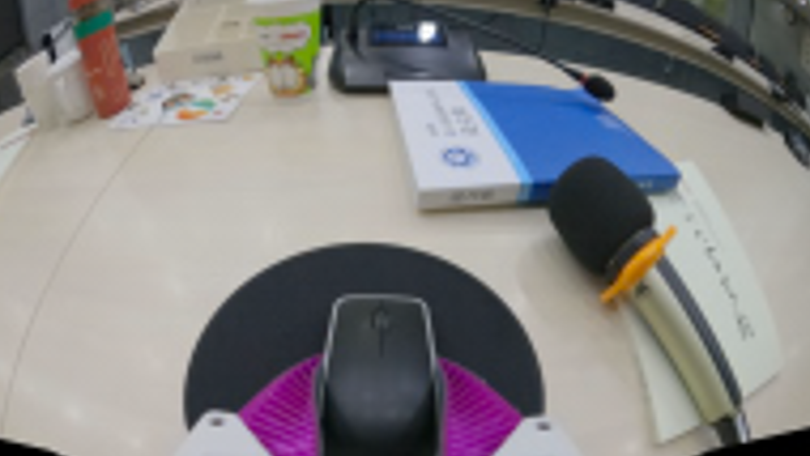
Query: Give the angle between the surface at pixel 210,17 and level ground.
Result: 28 degrees
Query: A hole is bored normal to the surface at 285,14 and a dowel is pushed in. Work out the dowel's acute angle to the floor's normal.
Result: 85 degrees
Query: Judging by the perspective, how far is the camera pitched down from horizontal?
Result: 46 degrees
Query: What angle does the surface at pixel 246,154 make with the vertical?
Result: 90 degrees
